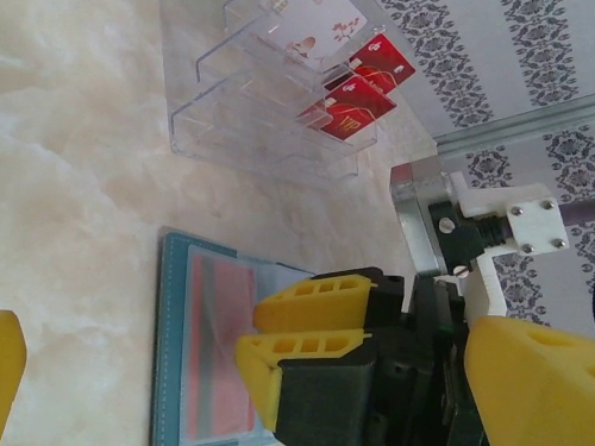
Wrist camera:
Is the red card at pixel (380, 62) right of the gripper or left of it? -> right
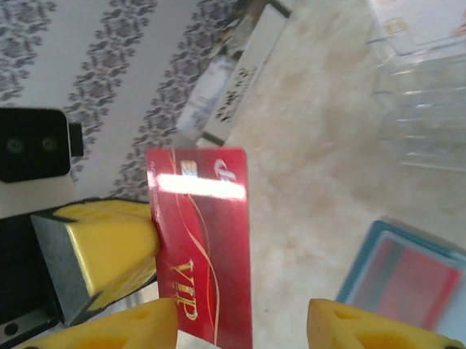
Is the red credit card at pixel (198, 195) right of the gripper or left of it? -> left
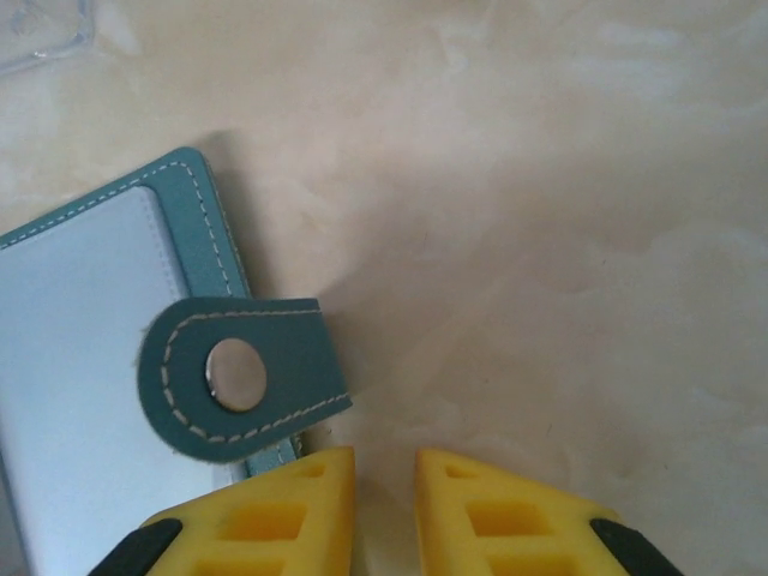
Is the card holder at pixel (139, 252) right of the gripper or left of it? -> left
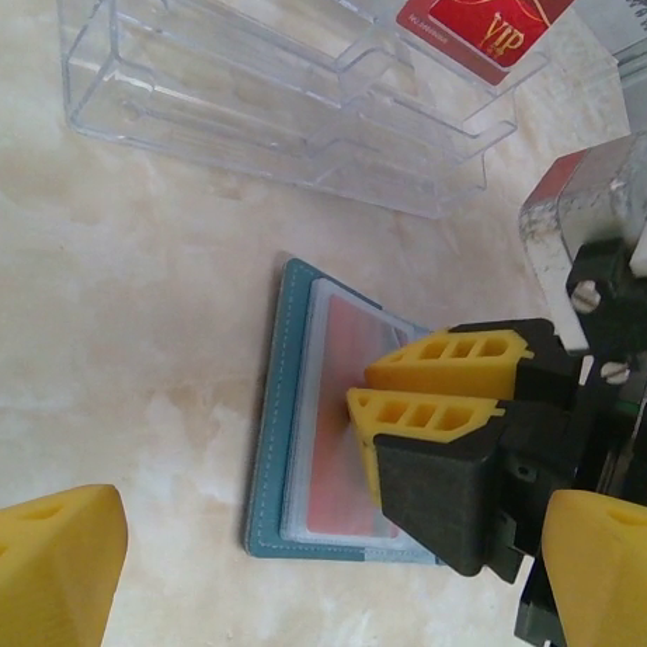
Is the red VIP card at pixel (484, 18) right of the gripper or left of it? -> right
